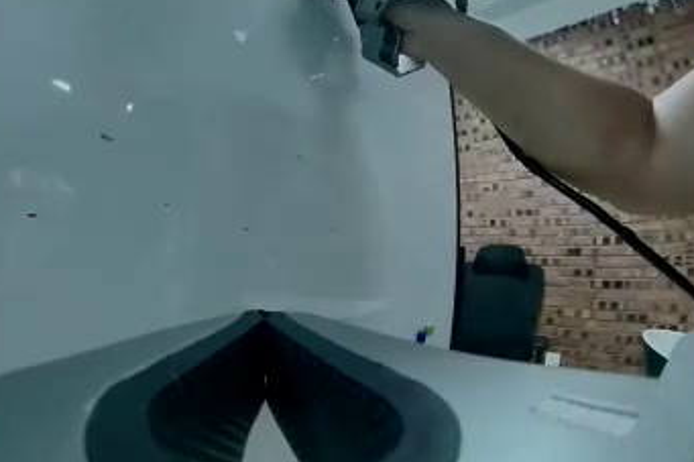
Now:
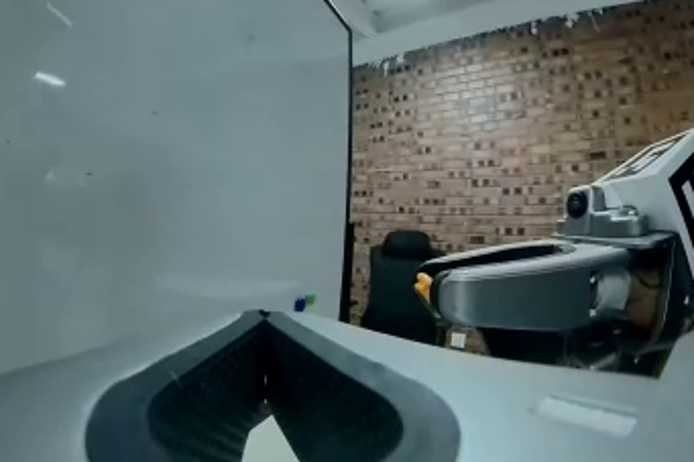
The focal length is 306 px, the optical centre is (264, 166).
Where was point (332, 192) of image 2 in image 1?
[441, 213]
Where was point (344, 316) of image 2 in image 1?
[452, 342]
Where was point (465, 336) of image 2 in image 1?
[559, 356]
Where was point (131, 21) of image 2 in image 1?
[270, 59]
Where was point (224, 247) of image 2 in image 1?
[360, 285]
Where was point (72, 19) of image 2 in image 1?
[216, 62]
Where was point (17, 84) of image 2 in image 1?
[171, 138]
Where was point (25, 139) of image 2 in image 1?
[184, 197]
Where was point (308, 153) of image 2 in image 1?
[424, 178]
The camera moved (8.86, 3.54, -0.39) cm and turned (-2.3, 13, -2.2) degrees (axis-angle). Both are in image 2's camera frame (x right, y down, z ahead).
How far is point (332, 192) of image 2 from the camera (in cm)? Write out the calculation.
Match in image 1: (441, 213)
Lens distortion: too large to triangulate
Depth ≈ 71.9 cm
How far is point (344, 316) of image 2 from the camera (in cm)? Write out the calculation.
Match in image 1: (452, 342)
Lens distortion: too large to triangulate
Depth ≈ 77.9 cm
